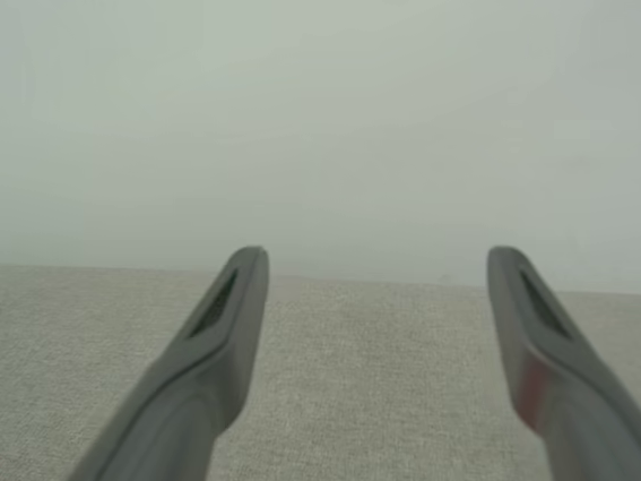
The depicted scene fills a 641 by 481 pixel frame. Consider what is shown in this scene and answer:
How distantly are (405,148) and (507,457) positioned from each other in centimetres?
40.3

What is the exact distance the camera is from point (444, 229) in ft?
2.16

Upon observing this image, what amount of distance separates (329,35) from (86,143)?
0.34 meters

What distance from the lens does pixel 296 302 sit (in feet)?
1.56

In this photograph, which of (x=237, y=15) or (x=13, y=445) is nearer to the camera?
(x=13, y=445)

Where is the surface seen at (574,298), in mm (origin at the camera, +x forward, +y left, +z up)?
(469, -223, -50)

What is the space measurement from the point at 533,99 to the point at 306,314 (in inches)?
13.56

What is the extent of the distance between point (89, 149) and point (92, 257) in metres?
0.15

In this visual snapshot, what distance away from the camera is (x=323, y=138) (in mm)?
649

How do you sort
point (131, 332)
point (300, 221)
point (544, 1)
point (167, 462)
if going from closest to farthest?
point (167, 462) < point (131, 332) < point (544, 1) < point (300, 221)

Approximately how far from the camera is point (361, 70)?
608 millimetres

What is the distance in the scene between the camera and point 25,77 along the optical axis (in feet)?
2.31

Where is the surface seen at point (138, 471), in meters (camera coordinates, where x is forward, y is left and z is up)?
(0.069, 0.022, -0.028)

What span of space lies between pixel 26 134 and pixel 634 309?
72.8 cm

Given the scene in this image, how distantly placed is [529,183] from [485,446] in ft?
1.27

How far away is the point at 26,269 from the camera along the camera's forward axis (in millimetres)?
580

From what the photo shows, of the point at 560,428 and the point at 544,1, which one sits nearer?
the point at 560,428

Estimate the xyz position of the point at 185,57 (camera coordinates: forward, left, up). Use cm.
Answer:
(64.7, 15.3, 21.1)

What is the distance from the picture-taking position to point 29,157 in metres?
0.75

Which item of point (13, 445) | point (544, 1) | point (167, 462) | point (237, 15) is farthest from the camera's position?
point (237, 15)

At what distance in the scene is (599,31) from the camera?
538mm

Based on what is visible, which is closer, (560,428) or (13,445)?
(560,428)

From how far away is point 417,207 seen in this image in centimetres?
65.7
